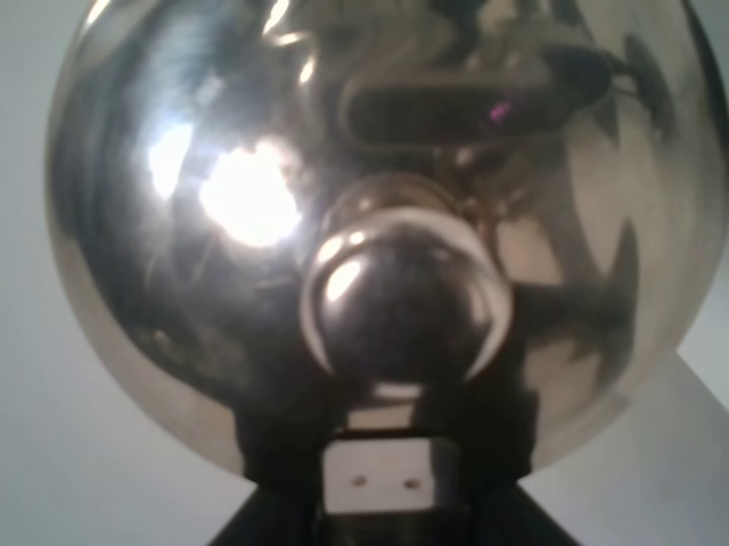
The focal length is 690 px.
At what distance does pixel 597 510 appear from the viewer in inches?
11.27

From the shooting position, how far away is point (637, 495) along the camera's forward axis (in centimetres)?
28.7

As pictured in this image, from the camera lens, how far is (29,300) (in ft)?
1.053

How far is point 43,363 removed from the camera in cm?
32.8

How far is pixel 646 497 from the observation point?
287mm

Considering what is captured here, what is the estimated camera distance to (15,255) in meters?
0.319

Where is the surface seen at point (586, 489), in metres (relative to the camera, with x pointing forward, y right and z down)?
(0.287, 0.088, 0.088)

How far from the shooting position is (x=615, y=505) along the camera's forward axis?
28.7 cm

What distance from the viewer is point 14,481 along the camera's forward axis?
1.050 ft

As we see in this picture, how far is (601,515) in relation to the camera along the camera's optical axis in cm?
28.6
